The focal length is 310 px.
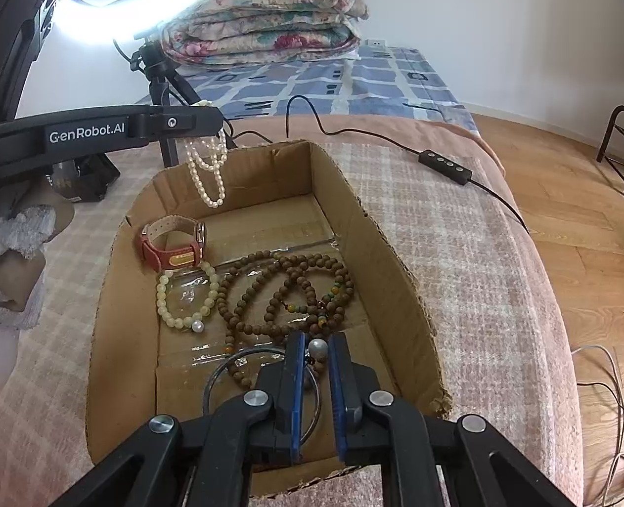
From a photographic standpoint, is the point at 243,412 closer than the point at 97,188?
Yes

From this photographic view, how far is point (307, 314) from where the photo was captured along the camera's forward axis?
0.21m

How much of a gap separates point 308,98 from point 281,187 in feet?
1.30

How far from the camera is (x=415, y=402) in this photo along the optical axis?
5.62 inches

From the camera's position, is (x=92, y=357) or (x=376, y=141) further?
(x=376, y=141)

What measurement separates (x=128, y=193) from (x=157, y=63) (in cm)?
18.8

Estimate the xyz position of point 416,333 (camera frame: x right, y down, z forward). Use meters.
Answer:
(0.052, 0.040, 0.142)

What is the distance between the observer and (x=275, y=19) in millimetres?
797

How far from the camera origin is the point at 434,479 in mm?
48

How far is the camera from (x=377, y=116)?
1.484 ft

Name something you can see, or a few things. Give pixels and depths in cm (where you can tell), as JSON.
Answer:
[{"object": "pearl necklace", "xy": [207, 172]}, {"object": "grey pearl bead", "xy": [317, 345]}, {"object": "checked blanket", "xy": [446, 231], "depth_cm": 26.0}]

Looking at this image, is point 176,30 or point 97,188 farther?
point 176,30

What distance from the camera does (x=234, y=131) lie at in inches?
17.71

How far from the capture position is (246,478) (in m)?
0.06

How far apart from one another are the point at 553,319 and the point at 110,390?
332 millimetres

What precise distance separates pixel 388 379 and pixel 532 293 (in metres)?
0.16

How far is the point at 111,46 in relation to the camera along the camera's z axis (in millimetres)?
655

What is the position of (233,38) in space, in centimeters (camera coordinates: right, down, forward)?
(-27.6, -76.5, 85.8)
